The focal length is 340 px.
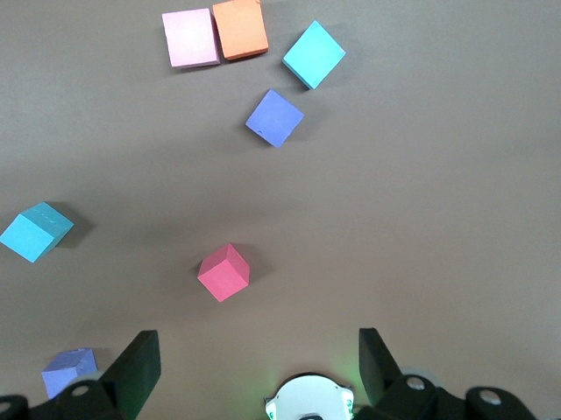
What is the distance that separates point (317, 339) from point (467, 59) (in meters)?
0.550

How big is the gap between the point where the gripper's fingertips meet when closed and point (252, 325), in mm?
518

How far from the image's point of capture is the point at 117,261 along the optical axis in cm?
59.7

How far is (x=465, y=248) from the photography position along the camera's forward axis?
0.611 meters

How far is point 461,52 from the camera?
497mm

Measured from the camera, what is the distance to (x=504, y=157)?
0.554m

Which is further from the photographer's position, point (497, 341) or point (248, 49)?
point (497, 341)

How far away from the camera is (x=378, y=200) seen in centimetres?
57.4

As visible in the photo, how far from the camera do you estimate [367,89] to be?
0.511 m

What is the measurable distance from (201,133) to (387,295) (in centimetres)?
44.3

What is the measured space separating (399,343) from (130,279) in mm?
535

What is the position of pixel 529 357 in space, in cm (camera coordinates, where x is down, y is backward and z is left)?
(30.7, -70.5, -51.9)

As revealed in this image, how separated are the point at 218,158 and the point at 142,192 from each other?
13.9cm

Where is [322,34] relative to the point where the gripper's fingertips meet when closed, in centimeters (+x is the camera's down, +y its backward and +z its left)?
(-28.8, -27.0, -6.2)

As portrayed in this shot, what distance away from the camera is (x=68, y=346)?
25.85 inches

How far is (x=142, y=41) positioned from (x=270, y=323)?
0.522 m

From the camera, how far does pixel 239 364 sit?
0.686 metres

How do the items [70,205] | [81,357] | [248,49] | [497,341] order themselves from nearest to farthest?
[248,49] < [70,205] < [81,357] < [497,341]

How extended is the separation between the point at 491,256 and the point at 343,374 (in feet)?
1.224

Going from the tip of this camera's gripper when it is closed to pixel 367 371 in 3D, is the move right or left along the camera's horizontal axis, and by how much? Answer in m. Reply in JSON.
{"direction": "right", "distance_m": 0.045}

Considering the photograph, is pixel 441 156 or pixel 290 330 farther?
pixel 290 330

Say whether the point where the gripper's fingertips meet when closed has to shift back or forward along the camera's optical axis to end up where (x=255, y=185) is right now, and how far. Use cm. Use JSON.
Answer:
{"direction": "forward", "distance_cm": 39.5}

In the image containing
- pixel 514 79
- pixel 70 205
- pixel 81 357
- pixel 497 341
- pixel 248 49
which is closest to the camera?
pixel 248 49

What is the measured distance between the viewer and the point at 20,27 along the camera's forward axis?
1.540ft

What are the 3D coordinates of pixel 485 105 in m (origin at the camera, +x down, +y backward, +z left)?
(-0.166, -0.524, -0.316)

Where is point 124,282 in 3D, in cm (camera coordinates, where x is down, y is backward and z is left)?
(12.9, -61.2, 28.8)

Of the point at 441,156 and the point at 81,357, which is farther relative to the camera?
the point at 81,357
